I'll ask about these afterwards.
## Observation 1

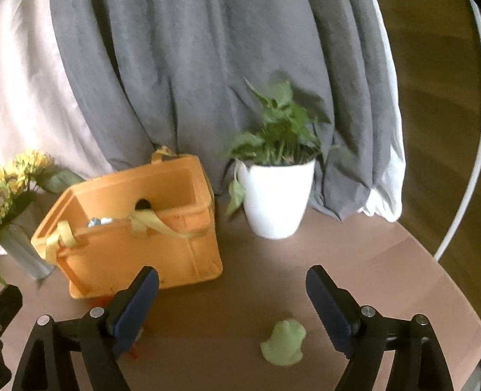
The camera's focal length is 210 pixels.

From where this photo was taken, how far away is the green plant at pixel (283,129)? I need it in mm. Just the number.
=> 297
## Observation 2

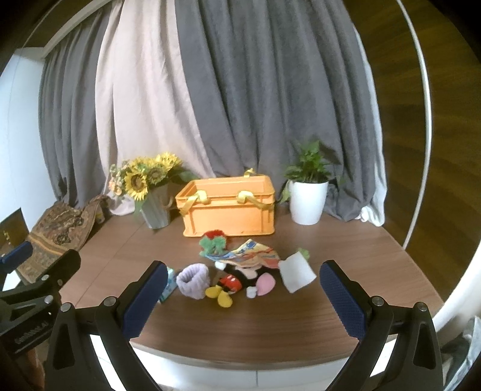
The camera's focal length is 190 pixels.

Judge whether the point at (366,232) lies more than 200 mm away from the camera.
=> yes
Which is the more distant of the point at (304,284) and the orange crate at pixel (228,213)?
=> orange crate at pixel (228,213)
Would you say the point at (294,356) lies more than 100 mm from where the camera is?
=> yes
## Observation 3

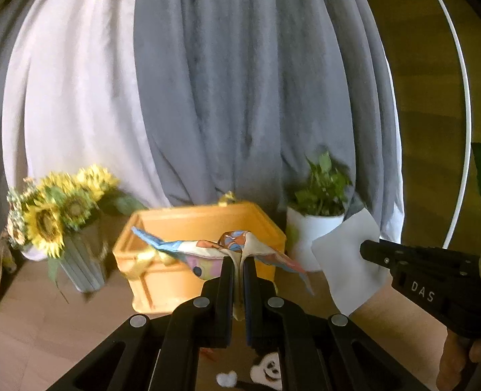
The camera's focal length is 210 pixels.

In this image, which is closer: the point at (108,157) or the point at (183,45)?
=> point at (183,45)
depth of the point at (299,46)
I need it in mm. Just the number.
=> 420
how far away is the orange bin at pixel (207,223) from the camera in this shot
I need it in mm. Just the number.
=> 476
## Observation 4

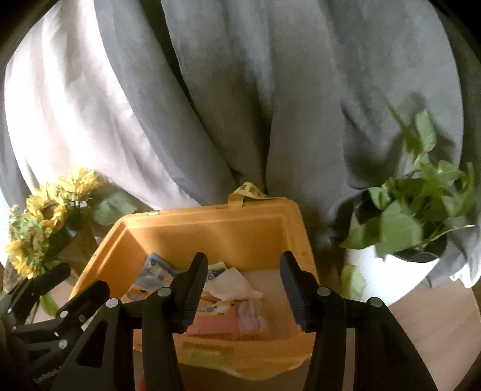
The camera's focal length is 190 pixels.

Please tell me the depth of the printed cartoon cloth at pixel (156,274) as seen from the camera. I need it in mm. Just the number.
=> 275
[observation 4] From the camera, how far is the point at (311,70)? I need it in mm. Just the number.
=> 139
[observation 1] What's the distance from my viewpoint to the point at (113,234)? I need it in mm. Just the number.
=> 232
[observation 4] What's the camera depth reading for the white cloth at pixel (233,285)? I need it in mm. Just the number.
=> 269
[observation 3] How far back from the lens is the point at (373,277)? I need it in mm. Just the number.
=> 157
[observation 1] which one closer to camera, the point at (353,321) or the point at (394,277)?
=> point at (353,321)
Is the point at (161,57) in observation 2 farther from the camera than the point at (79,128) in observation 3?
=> yes
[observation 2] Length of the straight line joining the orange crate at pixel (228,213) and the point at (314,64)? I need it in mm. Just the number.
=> 578
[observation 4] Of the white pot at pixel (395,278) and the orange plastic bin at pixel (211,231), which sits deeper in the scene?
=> orange plastic bin
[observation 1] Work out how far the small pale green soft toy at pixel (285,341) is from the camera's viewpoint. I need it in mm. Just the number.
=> 197
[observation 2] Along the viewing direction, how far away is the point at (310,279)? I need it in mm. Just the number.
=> 380
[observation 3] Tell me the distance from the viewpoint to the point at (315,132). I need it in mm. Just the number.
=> 476
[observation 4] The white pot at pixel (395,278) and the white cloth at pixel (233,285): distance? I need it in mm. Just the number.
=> 225
